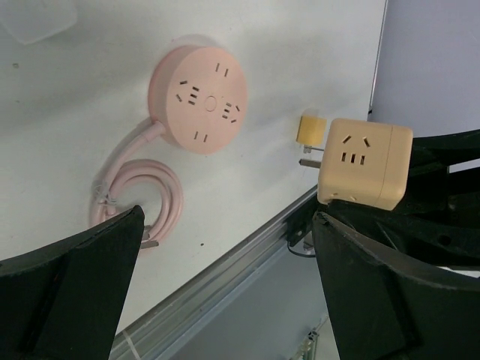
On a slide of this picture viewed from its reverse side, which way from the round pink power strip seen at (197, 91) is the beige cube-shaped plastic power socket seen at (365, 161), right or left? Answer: left
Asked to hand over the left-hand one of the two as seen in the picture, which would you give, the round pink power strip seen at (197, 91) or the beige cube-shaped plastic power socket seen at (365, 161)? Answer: the round pink power strip
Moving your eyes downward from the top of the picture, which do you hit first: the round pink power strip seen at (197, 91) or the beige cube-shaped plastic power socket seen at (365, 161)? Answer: the round pink power strip
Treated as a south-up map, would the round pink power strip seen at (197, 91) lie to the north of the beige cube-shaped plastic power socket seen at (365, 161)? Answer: no
